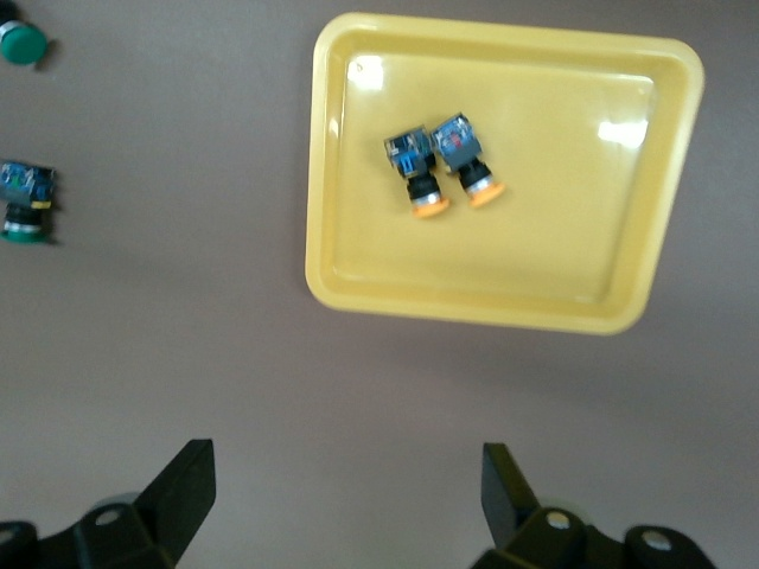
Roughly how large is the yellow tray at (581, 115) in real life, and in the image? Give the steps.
Actual size ≈ 33.4 cm
Edges: (311, 159), (675, 189)
Size in the image = √((675 - 311)² + (189 - 159)²) = 365 px
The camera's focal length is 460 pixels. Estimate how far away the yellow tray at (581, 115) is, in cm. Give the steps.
Distance = focal length × actual size / size in the image = 460 × 33.4 / 365 = 42.1 cm
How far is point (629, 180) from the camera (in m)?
0.438
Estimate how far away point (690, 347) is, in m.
0.475
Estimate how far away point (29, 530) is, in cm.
10.5
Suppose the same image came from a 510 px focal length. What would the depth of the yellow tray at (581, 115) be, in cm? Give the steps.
Distance = focal length × actual size / size in the image = 510 × 33.4 / 365 = 46.7 cm
